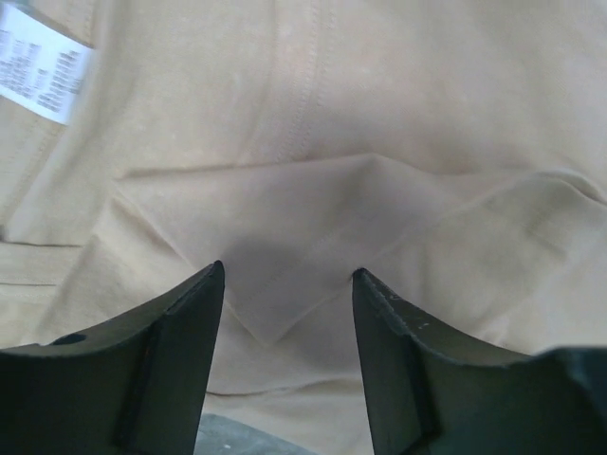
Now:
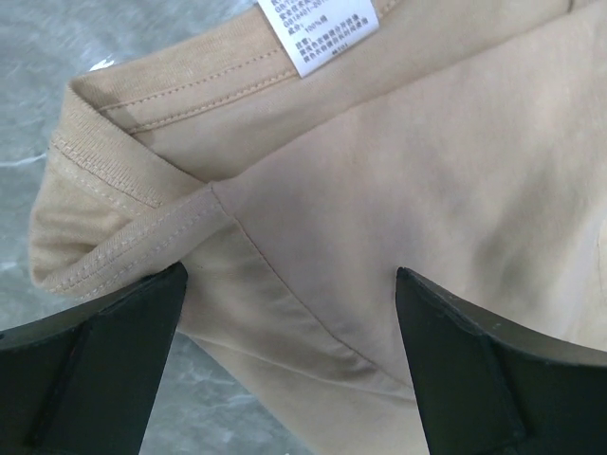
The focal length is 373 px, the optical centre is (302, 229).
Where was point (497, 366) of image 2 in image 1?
on the gripper
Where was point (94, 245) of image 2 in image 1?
out of view
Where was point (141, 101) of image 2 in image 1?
out of view
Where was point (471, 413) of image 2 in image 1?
on the gripper
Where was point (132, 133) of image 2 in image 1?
out of view
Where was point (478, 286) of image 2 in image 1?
[300, 233]
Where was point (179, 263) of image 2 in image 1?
moved
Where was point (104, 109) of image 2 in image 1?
out of view
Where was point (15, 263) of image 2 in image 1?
out of view
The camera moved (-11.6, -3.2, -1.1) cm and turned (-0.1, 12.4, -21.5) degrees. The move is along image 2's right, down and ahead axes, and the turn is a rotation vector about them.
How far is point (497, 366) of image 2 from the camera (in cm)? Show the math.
Match in image 1: it moves with the camera, so can't triangulate
Depth ≈ 7.0 cm
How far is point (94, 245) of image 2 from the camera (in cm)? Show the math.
Match in image 1: out of view, so can't triangulate
Depth ≈ 13.3 cm
